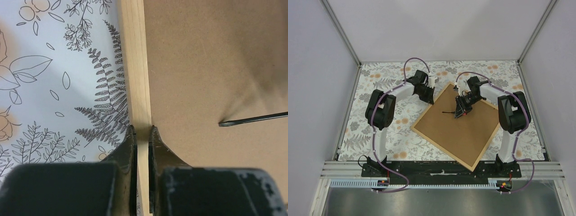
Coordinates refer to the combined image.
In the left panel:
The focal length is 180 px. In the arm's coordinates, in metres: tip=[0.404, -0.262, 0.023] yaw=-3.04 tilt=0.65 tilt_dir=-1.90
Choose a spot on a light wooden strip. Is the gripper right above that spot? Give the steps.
Light wooden strip: at (134, 67)
Where the gripper would land: (141, 128)
Offset right in the picture ≈ -0.008 m
Offset up in the picture ≈ 0.053 m
Picture right, in the arm's axes = (cos(yaw), sin(yaw)) = (cos(-3.04), sin(-3.04)) = (-0.995, -0.101)
Picture up, in the arm's axes = (-sin(yaw), cos(yaw)) = (0.101, -0.995)
Move = offset right × picture right + offset up × picture up = -0.008 × (-0.995, -0.101) + 0.053 × (0.101, -0.995) = (0.013, -0.052) m
Goal = tip + move = (0.404, -0.262) + (0.013, -0.052) = (0.417, -0.314) m
Distance to move = √(0.013² + (-0.052)²) = 0.054 m
Lined up (within 0.02 m)? 0.054 ≥ 0.02, so no
